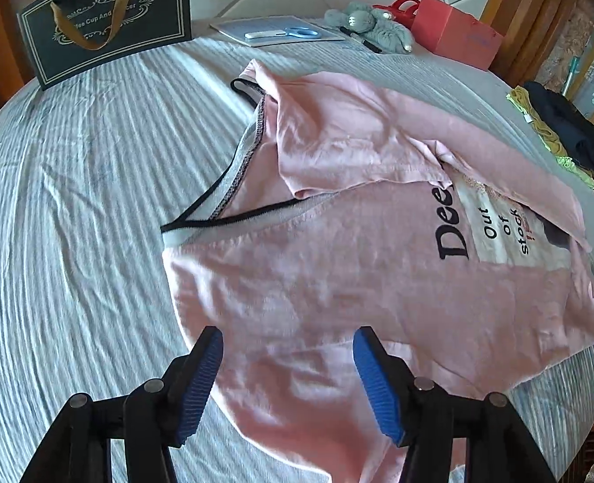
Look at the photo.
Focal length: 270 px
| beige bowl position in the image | beige bowl not found |
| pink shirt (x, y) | [334, 271] |
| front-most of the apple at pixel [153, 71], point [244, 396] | apple not found |
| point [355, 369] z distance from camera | 6 inches |
